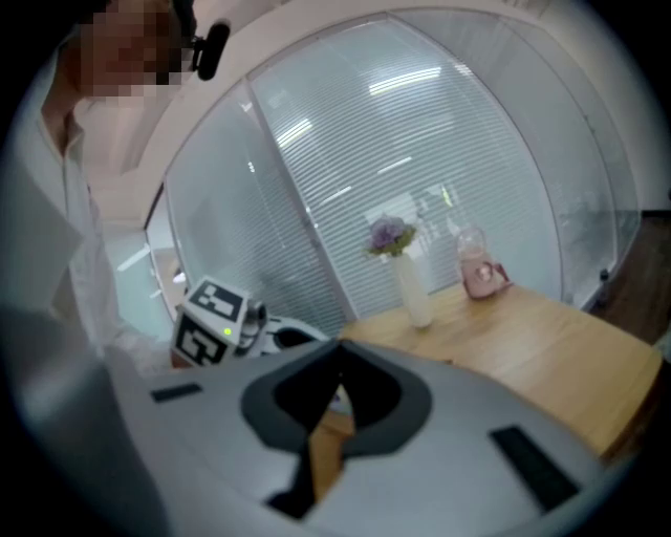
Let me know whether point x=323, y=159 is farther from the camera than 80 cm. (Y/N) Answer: N
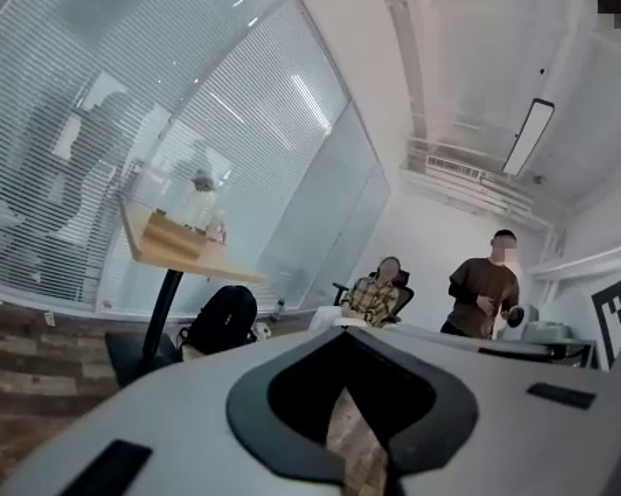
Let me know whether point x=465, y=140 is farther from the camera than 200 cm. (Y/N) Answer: Y
